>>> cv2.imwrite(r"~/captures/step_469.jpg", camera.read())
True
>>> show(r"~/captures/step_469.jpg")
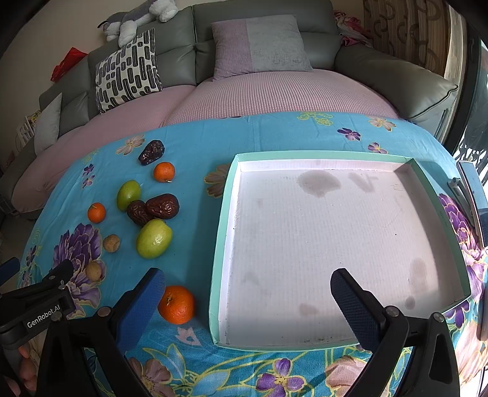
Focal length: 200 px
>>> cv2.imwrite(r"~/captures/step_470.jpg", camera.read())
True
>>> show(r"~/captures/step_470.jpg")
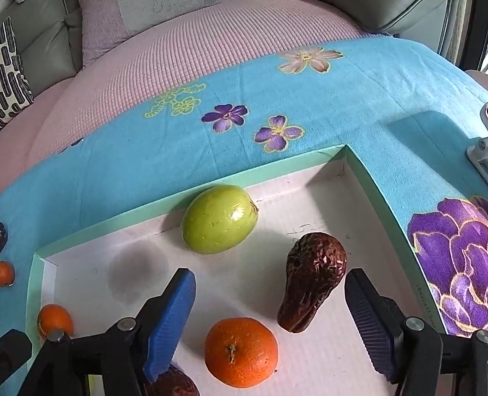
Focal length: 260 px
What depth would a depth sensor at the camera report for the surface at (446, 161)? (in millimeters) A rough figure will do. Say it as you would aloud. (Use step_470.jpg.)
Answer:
One hundred sixty-three millimetres.
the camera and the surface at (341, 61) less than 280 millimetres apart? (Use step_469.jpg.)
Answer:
No.
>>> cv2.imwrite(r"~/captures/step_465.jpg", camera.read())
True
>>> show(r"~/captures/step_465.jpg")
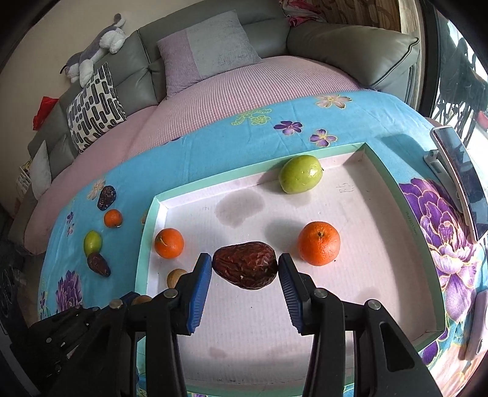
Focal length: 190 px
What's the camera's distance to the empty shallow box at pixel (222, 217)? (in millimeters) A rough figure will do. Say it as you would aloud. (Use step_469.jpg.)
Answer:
One hundred ninety-nine millimetres.
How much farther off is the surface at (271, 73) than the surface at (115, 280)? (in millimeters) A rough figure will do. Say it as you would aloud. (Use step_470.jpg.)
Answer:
Ninety-nine millimetres.
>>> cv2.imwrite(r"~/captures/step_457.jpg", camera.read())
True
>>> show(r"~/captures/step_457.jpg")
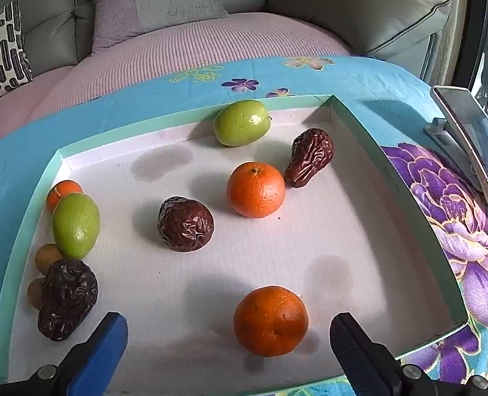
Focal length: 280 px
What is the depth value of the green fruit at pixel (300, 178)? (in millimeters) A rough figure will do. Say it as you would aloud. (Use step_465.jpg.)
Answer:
One hundred eighty-three millimetres.
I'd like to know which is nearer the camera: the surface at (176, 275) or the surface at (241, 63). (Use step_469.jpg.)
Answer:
The surface at (176, 275).
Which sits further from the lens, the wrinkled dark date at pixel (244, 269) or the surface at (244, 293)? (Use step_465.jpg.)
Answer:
The surface at (244, 293).
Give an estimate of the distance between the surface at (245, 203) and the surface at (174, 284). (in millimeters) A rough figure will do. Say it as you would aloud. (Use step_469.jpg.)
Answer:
One hundred twenty-nine millimetres.
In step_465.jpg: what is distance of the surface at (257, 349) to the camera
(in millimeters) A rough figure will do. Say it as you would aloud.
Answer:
One hundred thirty-three millimetres.
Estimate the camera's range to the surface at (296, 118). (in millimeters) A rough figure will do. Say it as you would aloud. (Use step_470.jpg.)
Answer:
Two hundred twenty-eight millimetres.
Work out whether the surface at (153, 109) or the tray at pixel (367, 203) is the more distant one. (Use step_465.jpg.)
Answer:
The surface at (153, 109).
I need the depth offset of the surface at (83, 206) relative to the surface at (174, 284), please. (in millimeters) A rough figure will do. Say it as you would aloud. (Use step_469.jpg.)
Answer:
One hundred twelve millimetres.
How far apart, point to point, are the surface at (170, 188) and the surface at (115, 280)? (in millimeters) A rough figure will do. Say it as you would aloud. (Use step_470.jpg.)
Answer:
Ninety-one millimetres.
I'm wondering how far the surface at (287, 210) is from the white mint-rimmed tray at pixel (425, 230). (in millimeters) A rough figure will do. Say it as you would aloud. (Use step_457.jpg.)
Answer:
Ninety-eight millimetres.
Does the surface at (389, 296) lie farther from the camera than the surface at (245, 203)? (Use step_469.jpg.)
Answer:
No.
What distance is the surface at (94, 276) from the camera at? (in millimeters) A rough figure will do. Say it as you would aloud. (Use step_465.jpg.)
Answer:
Two hundred thirty-four millimetres.
